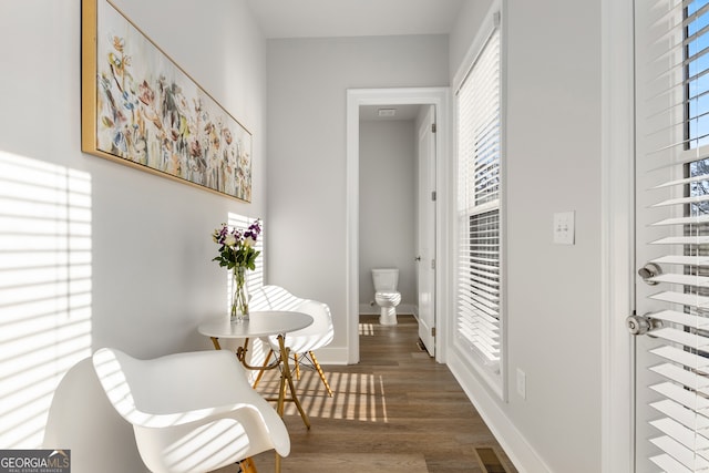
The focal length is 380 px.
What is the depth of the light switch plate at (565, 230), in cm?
144.4
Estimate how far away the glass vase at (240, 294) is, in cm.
208.2
